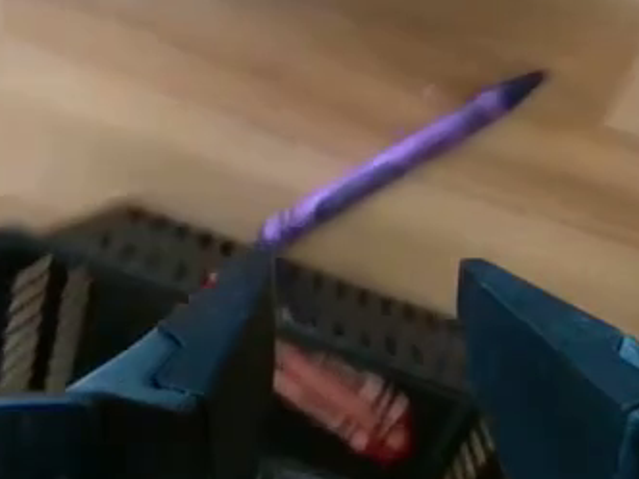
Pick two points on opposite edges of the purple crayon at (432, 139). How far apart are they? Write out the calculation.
True size ≈ 9.6 cm
Endpoints: (260, 243), (544, 73)
Size in the image = sqrt((544 - 260)^2 + (243 - 73)^2) = 331 px
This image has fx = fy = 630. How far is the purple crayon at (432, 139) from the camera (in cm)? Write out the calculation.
Depth = focal length * true size / size in the image = 630 * 9.6 / 331 = 18.3 cm
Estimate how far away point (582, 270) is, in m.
0.19
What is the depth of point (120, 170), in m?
0.19
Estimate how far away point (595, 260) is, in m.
0.18
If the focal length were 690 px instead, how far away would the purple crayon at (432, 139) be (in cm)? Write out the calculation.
Depth = focal length * true size / size in the image = 690 * 9.6 / 331 = 20.0 cm
